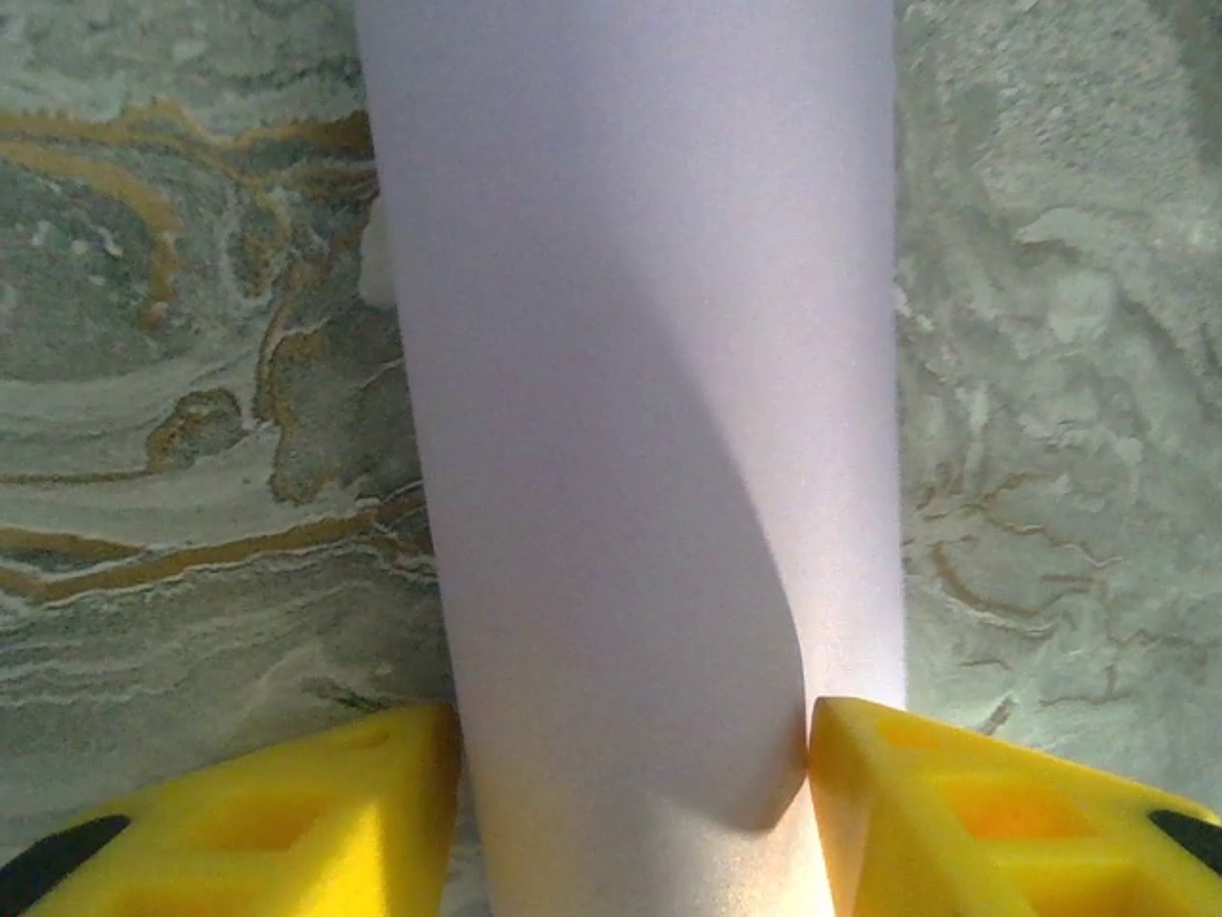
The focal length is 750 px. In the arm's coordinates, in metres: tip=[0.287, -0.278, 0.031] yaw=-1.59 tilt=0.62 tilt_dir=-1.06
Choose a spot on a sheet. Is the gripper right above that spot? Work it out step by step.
Sheet: pixel (631, 383)
Spot straight below the gripper: (630, 741)
Error right in the image ≈ 0.000 m
Error up in the image ≈ 0.044 m
Image right, in the arm's axes = (cos(yaw), sin(yaw)) = (cos(-1.59), sin(-1.59)) = (-0.019, -1.000)
Image up, in the arm's axes = (-sin(yaw), cos(yaw)) = (1.000, -0.019)
Move = error right · image right + error up · image up = 0.000 · (-0.019, -1.000) + 0.044 · (1.000, -0.019) = (0.044, -0.001) m
New position = tip + move = (0.287, -0.278) + (0.044, -0.001) = (0.331, -0.279) m
Distance to move = √(0.044² + (-0.001)²) = 0.044 m
Lined up (within 0.02 m)? 0.044 ≥ 0.02, so no
